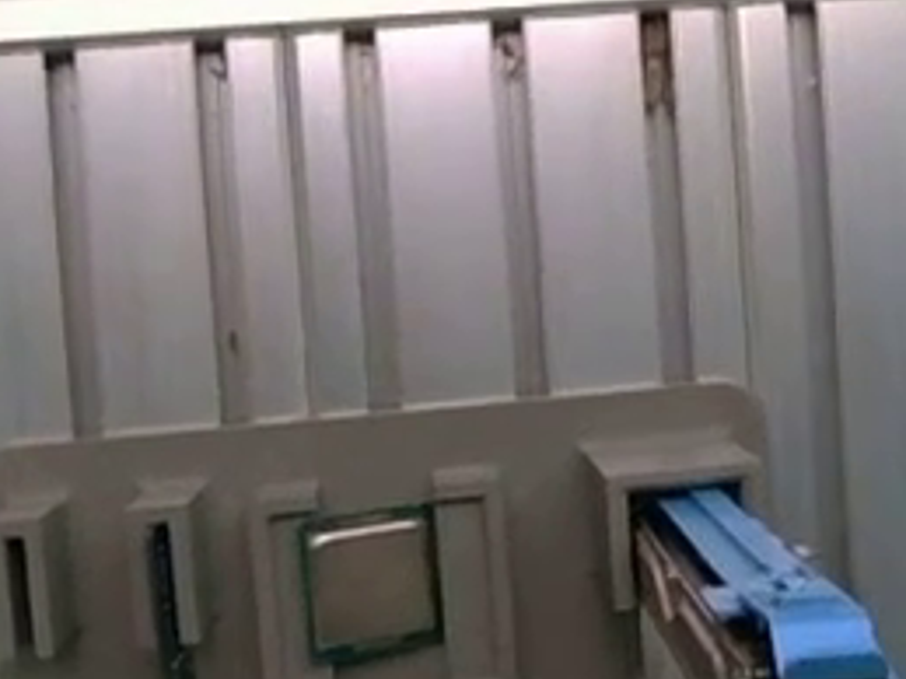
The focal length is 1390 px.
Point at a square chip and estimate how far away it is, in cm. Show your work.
Location: (372, 586)
Edges: (364, 522), (379, 657)
Apparent span = sqrt((379 - 364)**2 + (657 - 522)**2) = 136 px
True span ~ 3.6 cm
Distance = focal length * true span / apparent span = 1390 * 3.6 / 136 = 36.8 cm
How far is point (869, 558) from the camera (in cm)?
38.0
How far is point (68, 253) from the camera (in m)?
0.374
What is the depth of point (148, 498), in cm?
34.9
